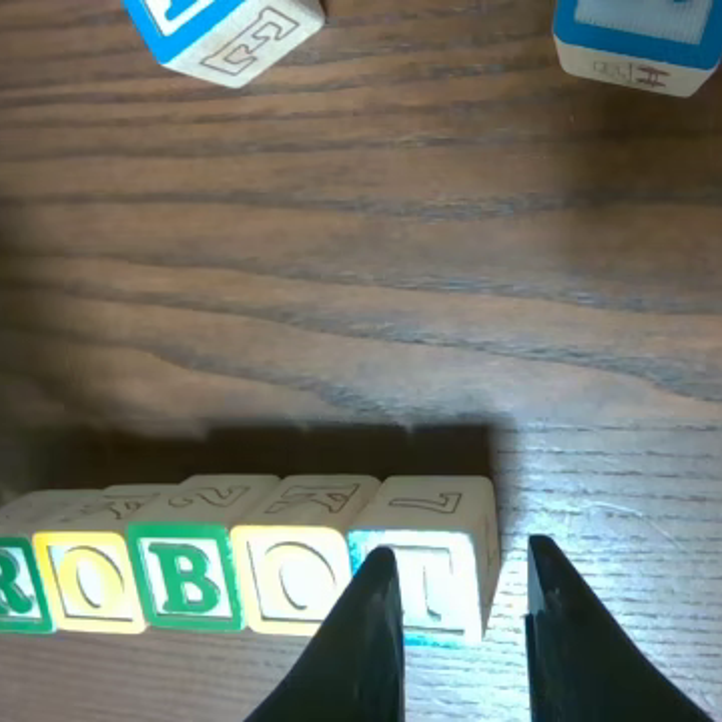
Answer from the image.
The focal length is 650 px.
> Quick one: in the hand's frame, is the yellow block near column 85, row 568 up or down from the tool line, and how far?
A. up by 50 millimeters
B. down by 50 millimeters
B.
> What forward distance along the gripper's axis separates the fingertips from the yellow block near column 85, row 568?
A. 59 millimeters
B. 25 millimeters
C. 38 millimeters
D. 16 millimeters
A.
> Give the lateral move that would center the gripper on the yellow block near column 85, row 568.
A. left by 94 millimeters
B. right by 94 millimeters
A.
